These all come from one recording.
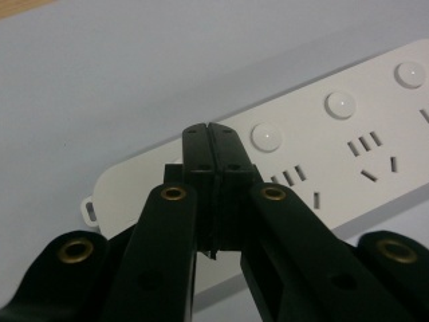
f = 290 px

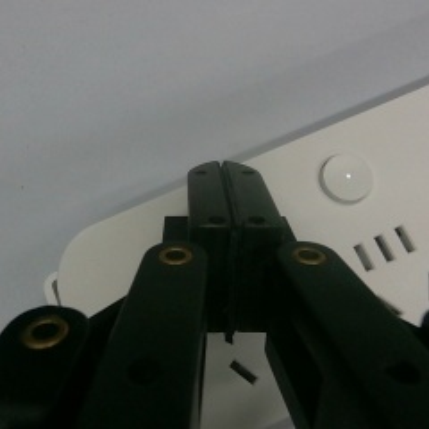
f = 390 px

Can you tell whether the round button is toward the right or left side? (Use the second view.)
right
